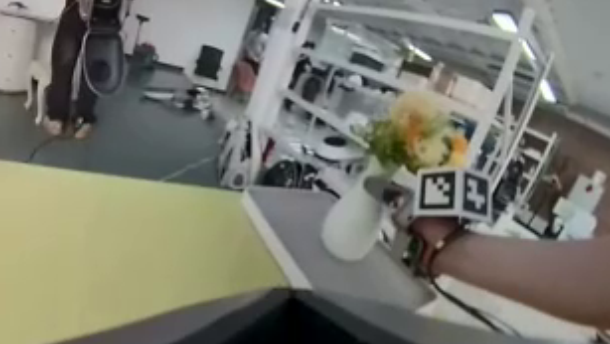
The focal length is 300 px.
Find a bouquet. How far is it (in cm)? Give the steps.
Position in the image: (414, 140)
Endpoints: (388, 169), (447, 116)
Apparent size = √((447 - 388)² + (169 - 116)²) = 79 px
Actual size ≈ 13.0 cm
Distance = focal length · actual size / apparent size = 300 · 13.0 / 79 = 49.4 cm
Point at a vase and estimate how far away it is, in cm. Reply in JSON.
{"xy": [352, 223], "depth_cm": 52.3}
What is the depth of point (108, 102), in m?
2.884
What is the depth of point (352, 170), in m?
2.301
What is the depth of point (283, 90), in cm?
287.9
